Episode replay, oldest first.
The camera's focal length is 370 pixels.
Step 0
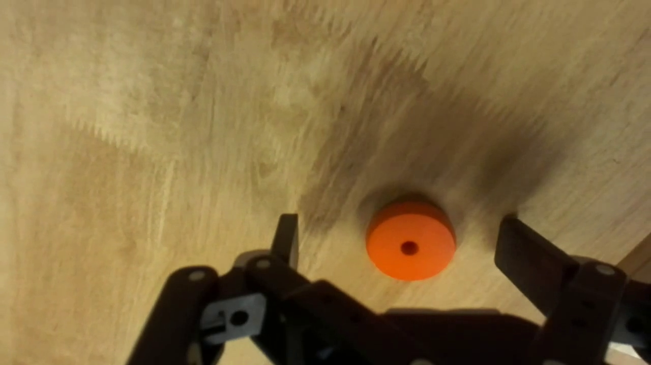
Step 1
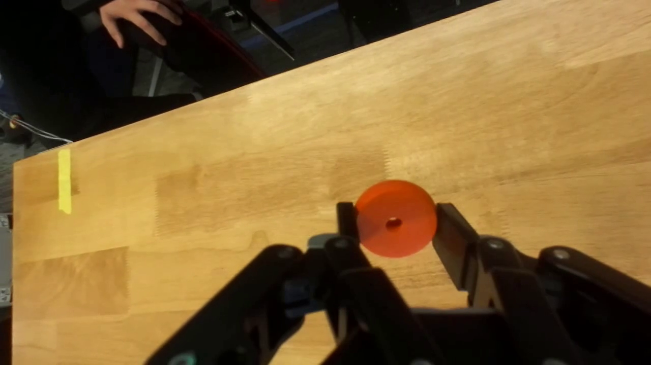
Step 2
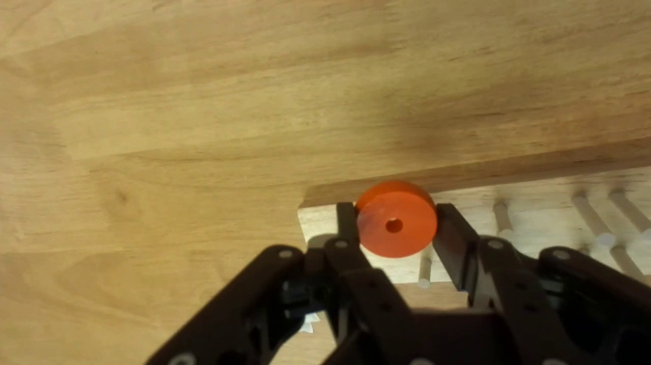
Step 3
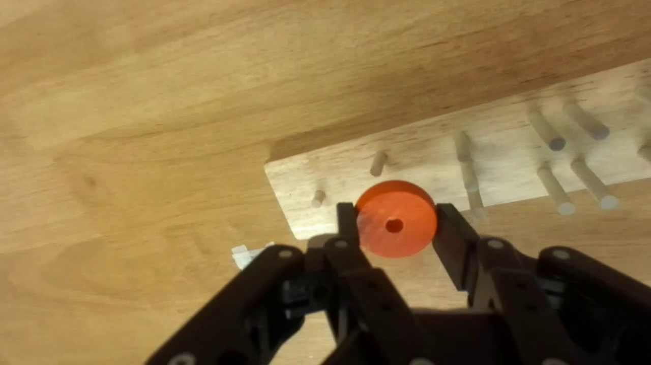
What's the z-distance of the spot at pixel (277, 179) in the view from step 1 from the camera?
0.37 meters.

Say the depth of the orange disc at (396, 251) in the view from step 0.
0.16 meters.

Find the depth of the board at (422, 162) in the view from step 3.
0.19 meters.

